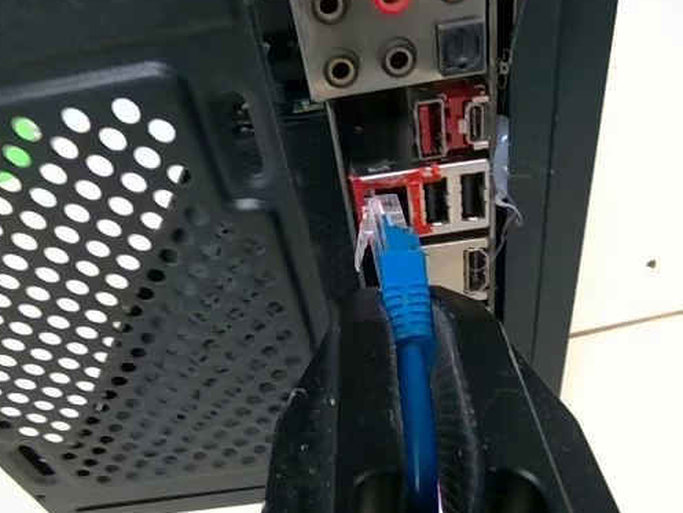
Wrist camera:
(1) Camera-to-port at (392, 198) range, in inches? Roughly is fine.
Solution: In camera coordinates, the port at (392, 198) has a depth of 5 inches.
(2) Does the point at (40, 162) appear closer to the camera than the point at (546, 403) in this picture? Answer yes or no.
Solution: No.
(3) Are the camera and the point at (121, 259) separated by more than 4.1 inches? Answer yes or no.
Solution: Yes.
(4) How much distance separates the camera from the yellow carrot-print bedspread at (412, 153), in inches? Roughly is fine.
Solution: I can't see the yellow carrot-print bedspread here.
